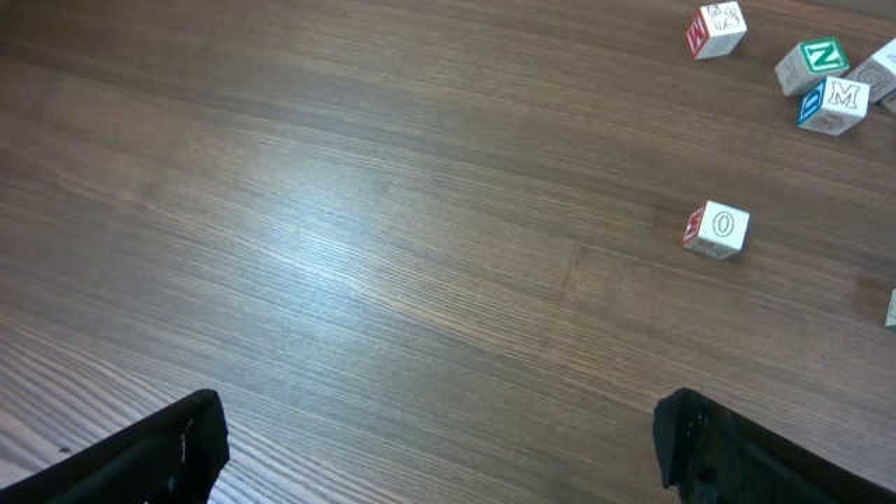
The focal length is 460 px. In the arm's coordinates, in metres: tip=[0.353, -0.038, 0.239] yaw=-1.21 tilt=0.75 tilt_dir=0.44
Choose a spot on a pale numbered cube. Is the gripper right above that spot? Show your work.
Pale numbered cube: at (835, 102)
Where the gripper would land: (471, 398)
Offset right in the picture ≈ 0.279 m
Offset up in the picture ≈ 0.215 m
Picture right, in the arm's axes = (cos(yaw), sin(yaw)) = (cos(-1.21), sin(-1.21)) = (0.353, -0.936)
Picture up, in the arm's axes = (-sin(yaw), cos(yaw)) = (0.936, 0.353)
Move = offset right × picture right + offset up × picture up = 0.279 × (0.353, -0.936) + 0.215 × (0.936, 0.353) = (0.300, -0.185) m
Target = tip + move = (0.353, -0.038) + (0.300, -0.185) = (0.653, -0.223) m
Length of the move = √(0.300² + (-0.185)²) = 0.352 m
Lined up (within 0.02 m)? 0.352 ≥ 0.02, so no
